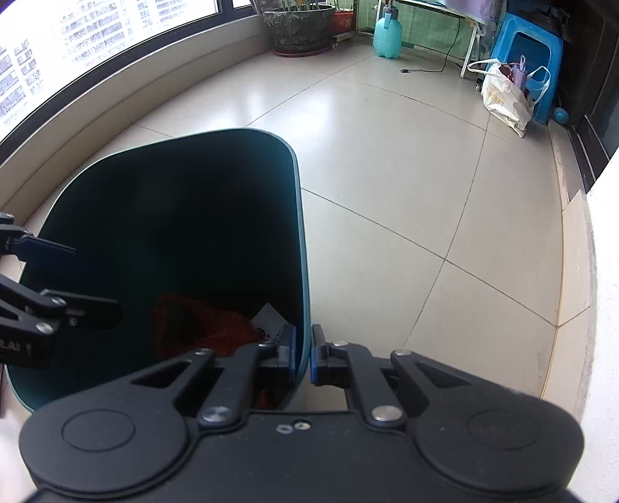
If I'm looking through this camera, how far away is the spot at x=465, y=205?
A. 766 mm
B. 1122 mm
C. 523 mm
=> C. 523 mm
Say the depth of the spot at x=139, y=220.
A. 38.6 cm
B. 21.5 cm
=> B. 21.5 cm
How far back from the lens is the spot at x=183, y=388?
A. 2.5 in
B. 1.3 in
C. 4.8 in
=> A. 2.5 in
